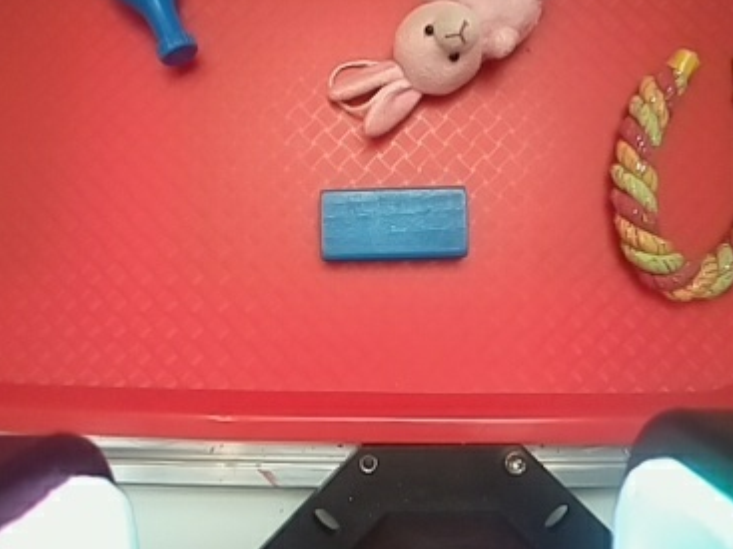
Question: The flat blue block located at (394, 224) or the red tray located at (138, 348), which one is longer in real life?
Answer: red tray

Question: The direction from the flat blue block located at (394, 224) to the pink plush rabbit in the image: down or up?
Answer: up

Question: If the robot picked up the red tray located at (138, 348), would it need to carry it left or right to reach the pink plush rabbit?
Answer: right

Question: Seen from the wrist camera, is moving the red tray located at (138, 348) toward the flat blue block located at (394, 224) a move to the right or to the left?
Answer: right

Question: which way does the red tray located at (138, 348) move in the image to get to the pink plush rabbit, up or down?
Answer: up

